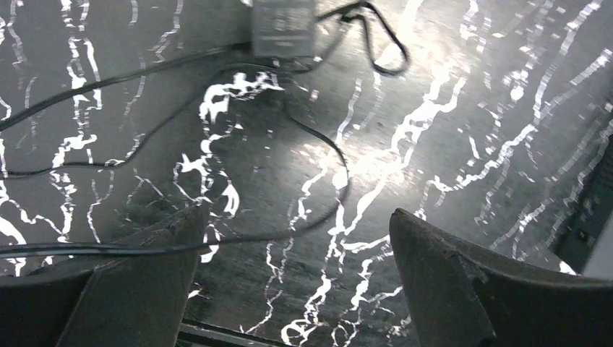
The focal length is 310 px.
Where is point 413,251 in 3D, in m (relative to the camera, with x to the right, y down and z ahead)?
(0.043, 0.028, 0.119)

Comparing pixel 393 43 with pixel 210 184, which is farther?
pixel 210 184

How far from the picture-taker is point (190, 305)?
28.4cm

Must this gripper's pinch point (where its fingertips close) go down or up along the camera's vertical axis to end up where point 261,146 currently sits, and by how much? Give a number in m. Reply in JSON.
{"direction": "up", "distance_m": 0.039}

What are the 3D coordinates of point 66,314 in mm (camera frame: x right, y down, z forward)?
(-47, 28, 62)

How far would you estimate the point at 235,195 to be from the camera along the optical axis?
0.241 m

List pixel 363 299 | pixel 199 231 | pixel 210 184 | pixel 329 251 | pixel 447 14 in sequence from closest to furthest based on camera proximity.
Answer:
1. pixel 199 231
2. pixel 447 14
3. pixel 210 184
4. pixel 329 251
5. pixel 363 299

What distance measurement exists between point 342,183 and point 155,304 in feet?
0.535

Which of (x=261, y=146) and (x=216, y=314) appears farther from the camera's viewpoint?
(x=216, y=314)

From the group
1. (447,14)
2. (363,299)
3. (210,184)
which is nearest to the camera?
(447,14)

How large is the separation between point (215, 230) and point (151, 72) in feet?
0.413

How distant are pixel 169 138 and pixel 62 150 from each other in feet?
0.262

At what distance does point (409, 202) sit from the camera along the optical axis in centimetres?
24.5

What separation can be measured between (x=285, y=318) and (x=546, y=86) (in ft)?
0.916

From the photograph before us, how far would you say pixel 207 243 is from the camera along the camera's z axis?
258 mm

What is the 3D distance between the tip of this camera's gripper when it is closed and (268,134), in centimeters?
8.9

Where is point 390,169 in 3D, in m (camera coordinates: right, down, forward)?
(0.067, -0.005, 0.234)

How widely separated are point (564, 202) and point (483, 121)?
0.106 metres

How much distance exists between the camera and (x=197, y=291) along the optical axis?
278 millimetres

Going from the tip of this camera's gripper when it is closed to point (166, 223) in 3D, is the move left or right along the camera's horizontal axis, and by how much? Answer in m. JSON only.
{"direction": "left", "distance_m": 0.049}

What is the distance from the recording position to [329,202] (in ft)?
0.801

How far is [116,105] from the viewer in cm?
21.2

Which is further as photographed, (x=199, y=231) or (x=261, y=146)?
(x=261, y=146)

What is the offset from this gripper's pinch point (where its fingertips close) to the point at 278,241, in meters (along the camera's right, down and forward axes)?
(-0.016, 0.035, 0.109)

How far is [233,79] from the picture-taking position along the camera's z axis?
0.207m

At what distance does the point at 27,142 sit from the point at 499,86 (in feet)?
1.094

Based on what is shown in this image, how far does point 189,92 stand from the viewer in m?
0.210
